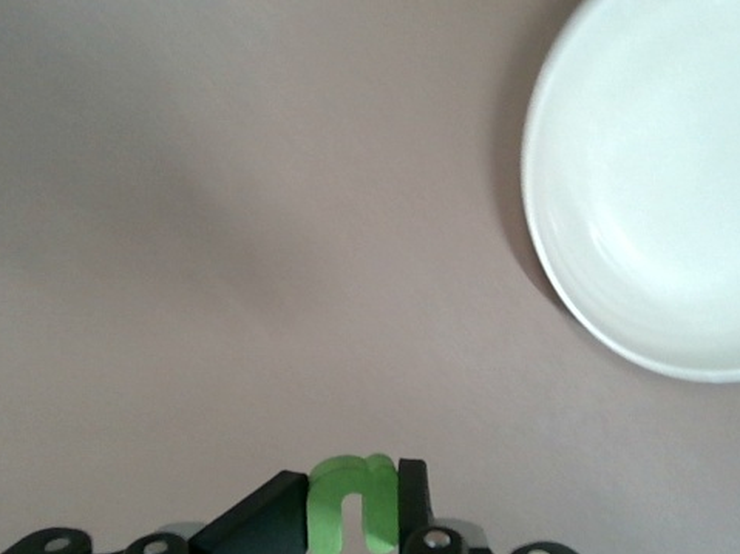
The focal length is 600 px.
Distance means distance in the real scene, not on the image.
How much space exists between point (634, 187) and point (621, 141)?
23 mm

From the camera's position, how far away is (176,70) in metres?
0.271

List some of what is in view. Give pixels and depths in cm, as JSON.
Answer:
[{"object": "cream plate", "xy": [705, 145], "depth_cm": 28.0}]

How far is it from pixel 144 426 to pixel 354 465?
0.586ft

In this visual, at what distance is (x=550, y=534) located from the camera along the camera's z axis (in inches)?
12.32

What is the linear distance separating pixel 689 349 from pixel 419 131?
0.545ft

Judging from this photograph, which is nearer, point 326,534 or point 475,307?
point 326,534

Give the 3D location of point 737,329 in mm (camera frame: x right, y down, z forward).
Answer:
(181, 26, 289)

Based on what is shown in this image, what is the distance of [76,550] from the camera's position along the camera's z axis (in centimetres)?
11.0

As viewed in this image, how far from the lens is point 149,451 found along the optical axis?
0.291 metres

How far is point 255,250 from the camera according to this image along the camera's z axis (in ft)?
0.929

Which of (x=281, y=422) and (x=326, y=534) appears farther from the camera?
(x=281, y=422)

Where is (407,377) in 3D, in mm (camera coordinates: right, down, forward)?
(18, 50, 297)

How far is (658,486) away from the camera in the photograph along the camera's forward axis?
31.4 centimetres

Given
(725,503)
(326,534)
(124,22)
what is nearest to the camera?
(326,534)

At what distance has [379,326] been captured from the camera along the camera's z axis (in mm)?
292

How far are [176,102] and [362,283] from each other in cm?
11.8

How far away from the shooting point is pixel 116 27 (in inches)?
10.52
